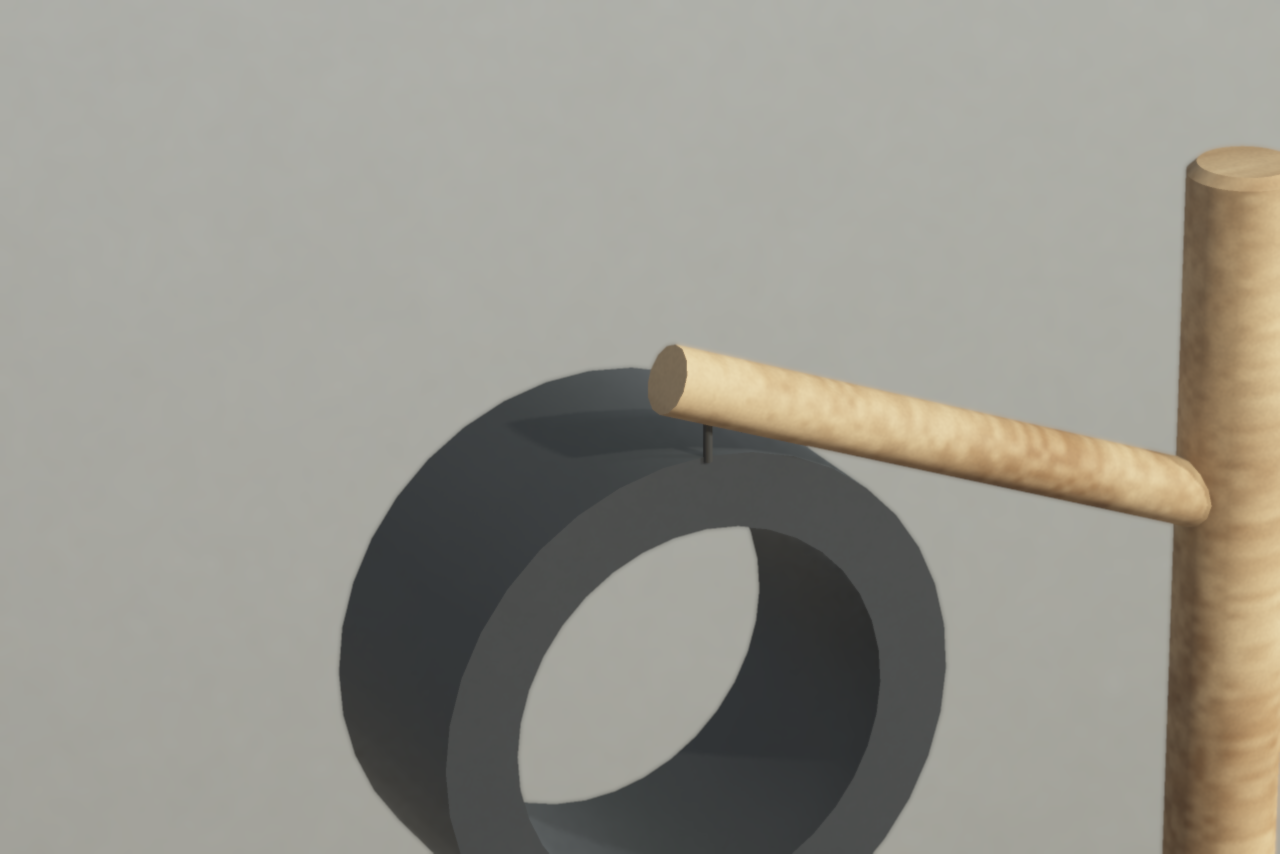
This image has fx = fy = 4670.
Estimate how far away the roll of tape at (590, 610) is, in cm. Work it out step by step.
Actual size ≈ 11.2 cm
Edge pixels: (346, 610), (941, 610)
Size in pixels = 941 - 346 = 595 px
Depth = focal length * actual size / size in pixels = 4670 * 11.2 / 595 = 87.9 cm
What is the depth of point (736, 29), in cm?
309.4
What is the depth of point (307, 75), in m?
3.034
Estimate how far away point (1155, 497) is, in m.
0.887
